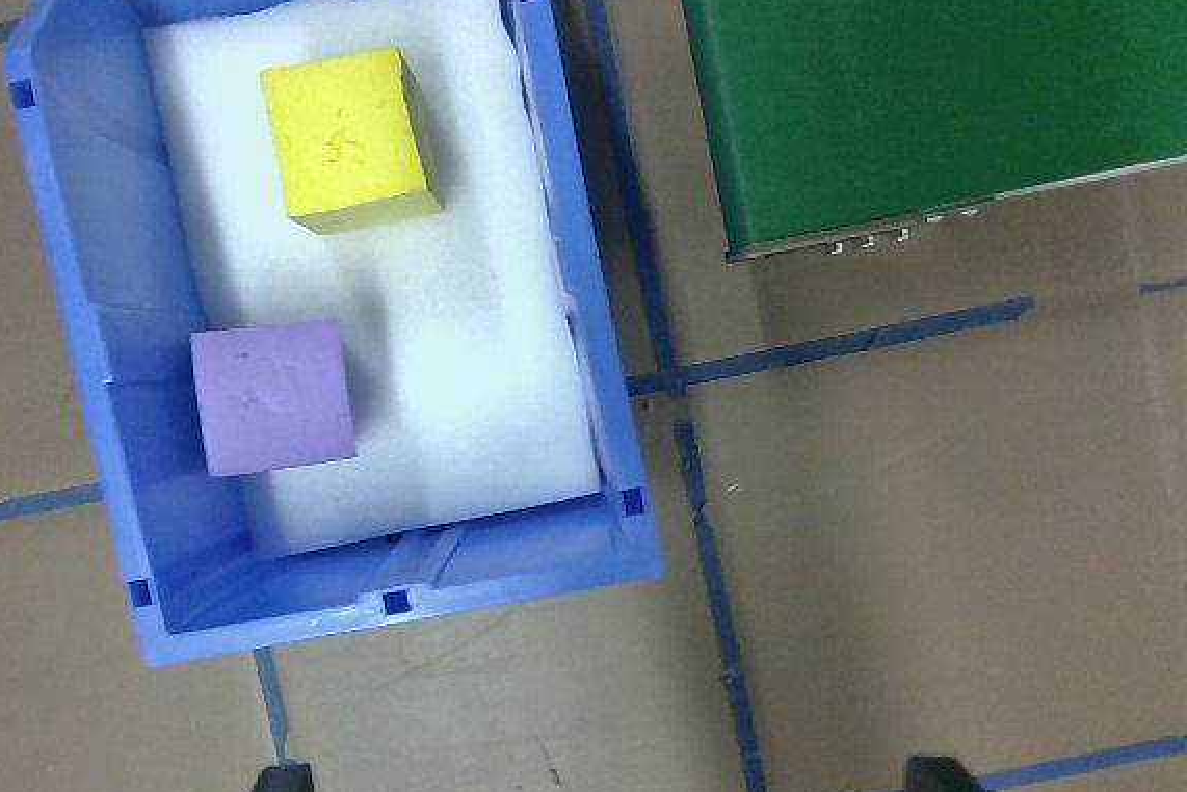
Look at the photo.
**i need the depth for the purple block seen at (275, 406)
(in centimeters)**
40.2 centimeters

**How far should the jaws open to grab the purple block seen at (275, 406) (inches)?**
2.4 inches

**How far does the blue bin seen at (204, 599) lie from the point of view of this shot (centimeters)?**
40.4 centimeters

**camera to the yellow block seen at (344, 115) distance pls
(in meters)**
0.401 meters

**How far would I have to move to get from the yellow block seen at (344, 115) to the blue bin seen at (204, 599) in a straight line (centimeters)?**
21.1 centimeters

